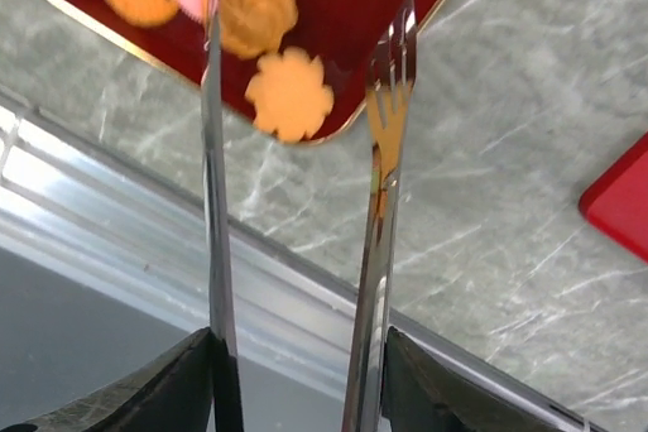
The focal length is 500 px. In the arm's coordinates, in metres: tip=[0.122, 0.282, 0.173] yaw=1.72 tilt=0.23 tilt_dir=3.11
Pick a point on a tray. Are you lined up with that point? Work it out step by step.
Tray: at (345, 14)
Where the gripper would land: (297, 142)
Offset right in the picture ≈ 0.025 m
Offset up in the picture ≈ 0.063 m
Picture right, in the arm's axes = (cos(yaw), sin(yaw)) = (cos(1.72), sin(1.72)) = (-0.149, 0.989)
Picture up, in the arm's axes = (-sin(yaw), cos(yaw)) = (-0.989, -0.149)
Move = offset right × picture right + offset up × picture up = 0.025 × (-0.149, 0.989) + 0.063 × (-0.989, -0.149) = (-0.066, 0.015) m
New position = tip + move = (0.122, 0.282) + (-0.066, 0.015) = (0.056, 0.297) m
Length of the move = √((-0.066)² + 0.015²) = 0.068 m
Lined up (within 0.02 m)? 0.068 ≥ 0.02, so no
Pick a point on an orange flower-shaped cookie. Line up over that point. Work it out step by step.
Orange flower-shaped cookie: at (288, 94)
Where the gripper would land: (297, 142)
Offset right in the picture ≈ -0.004 m
Offset up in the picture ≈ 0.032 m
Picture right, in the arm's axes = (cos(yaw), sin(yaw)) = (cos(1.72), sin(1.72)) = (-0.149, 0.989)
Picture up, in the arm's axes = (-sin(yaw), cos(yaw)) = (-0.989, -0.149)
Move = offset right × picture right + offset up × picture up = -0.004 × (-0.149, 0.989) + 0.032 × (-0.989, -0.149) = (-0.031, -0.009) m
New position = tip + move = (0.122, 0.282) + (-0.031, -0.009) = (0.091, 0.273) m
Length of the move = √((-0.031)² + (-0.009)²) = 0.032 m
Already lined up (within 0.02 m)? 0.032 ≥ 0.02, so no
